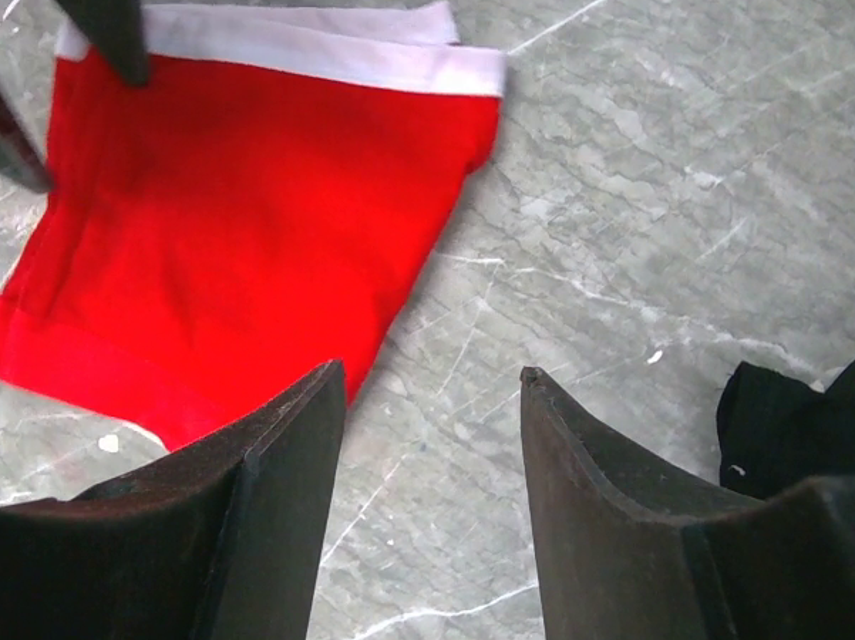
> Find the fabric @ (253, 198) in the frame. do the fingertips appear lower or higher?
The fingertips are lower in the frame.
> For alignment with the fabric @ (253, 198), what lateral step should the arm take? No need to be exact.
The lateral offset of the fabric @ (253, 198) from the gripper fingertips is 85 mm left.
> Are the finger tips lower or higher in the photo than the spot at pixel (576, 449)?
In the photo, the finger tips appear higher than the spot at pixel (576, 449).
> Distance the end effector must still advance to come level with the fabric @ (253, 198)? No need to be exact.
The approach depth from the fingertips to the fabric @ (253, 198) is about 135 mm.
